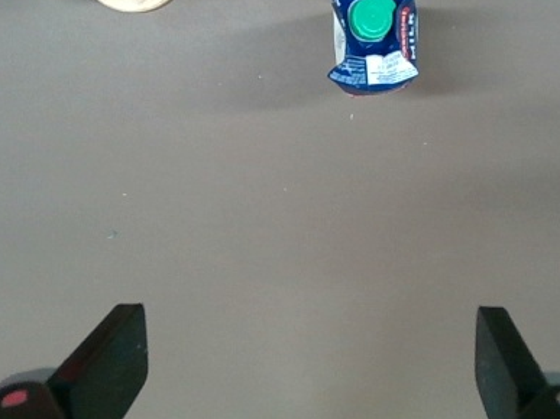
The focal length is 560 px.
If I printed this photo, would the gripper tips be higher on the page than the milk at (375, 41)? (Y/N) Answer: N
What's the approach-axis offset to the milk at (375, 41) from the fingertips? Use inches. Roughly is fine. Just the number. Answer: 10
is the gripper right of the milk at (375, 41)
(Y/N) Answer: N
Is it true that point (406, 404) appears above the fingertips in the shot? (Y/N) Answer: N
